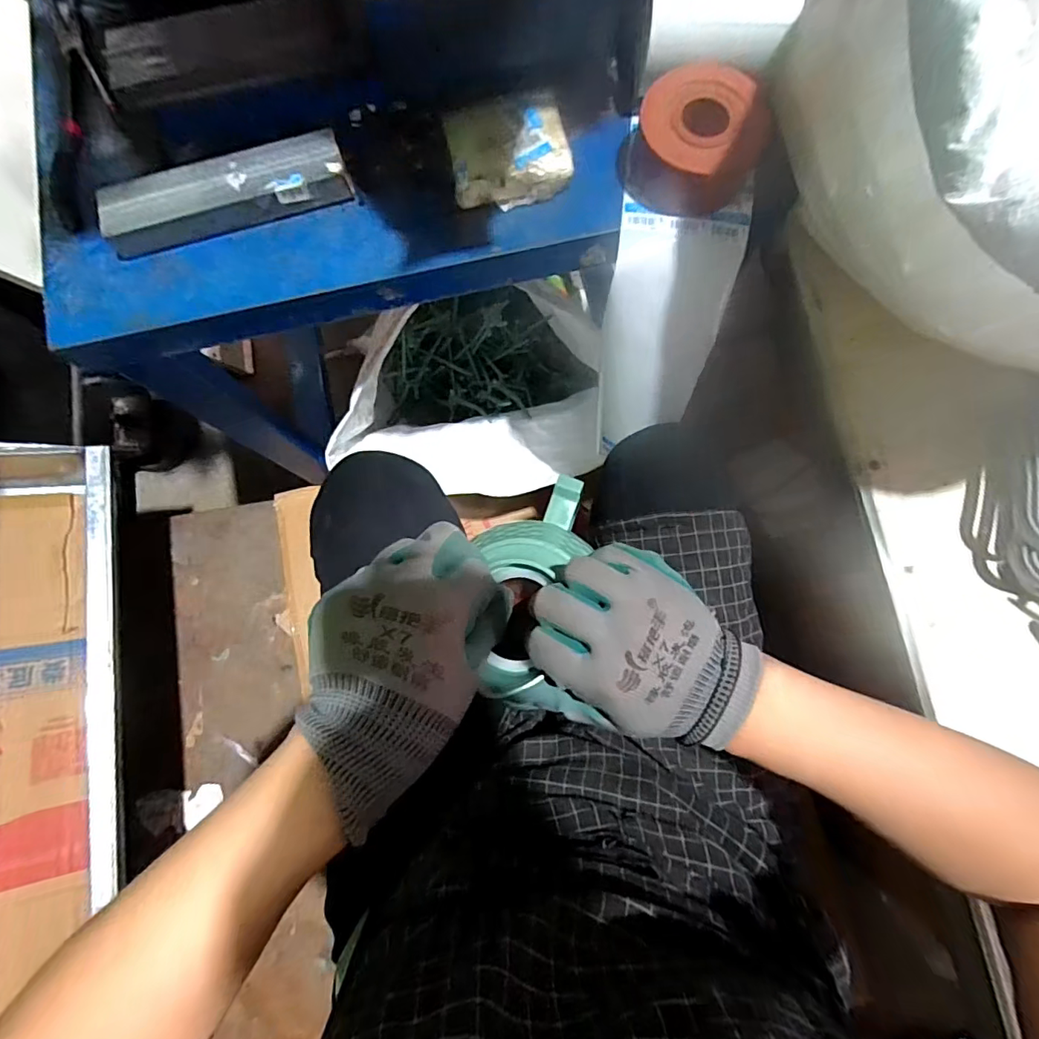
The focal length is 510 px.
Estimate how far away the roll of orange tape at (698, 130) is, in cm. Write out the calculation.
Edge pixels: (701, 61), (700, 217)
Real size ≈ 12.8 cm
Size in pixels = √((701 − 700)² + (217 − 61)²) = 156 px
Distance = focal length × real size ÷ size in pixels = 510 × 12.8 ÷ 156 = 41.8 cm
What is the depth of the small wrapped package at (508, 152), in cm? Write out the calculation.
Edge pixels: (451, 166), (569, 140)
Real size ≈ 10.2 cm
Size in pixels = √((569 − 451)² + (166 − 140)²) = 121 px
Distance = focal length × real size ÷ size in pixels = 510 × 10.2 ÷ 121 = 43.0 cm
